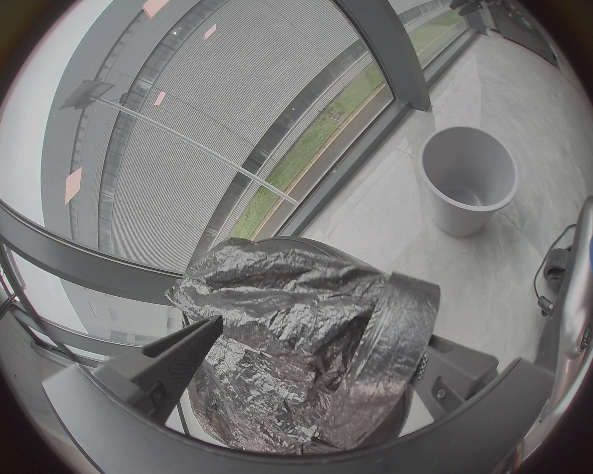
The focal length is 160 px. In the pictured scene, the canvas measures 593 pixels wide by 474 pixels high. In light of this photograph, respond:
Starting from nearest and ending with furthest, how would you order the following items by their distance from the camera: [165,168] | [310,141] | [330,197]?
[165,168], [310,141], [330,197]

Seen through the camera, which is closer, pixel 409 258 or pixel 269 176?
pixel 409 258

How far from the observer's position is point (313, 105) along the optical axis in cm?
49.3

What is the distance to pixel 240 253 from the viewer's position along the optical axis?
0.419ft

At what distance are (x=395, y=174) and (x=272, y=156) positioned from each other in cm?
48.8

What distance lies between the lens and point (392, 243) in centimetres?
49.6

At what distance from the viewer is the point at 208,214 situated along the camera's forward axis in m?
0.619

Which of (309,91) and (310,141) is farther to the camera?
(310,141)

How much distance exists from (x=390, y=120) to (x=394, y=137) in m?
0.085

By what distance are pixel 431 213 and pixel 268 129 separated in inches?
24.62

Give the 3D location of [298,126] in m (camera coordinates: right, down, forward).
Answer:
(0.008, -0.423, 0.533)

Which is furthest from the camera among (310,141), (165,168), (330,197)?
(330,197)

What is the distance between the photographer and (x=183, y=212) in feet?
1.847

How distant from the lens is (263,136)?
514 mm

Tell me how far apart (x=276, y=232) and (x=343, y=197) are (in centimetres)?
38.3

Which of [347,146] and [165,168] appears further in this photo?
[347,146]

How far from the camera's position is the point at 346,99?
1.677 feet

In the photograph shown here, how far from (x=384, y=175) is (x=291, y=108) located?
44.2cm

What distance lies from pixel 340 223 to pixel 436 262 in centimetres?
39.0

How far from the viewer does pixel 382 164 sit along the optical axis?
0.594m

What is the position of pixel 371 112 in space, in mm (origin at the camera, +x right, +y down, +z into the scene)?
(349, -583, 580)

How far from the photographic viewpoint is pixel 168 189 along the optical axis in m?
0.482

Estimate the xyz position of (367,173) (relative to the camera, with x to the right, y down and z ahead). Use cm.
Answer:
(30.8, -27.9, 63.3)
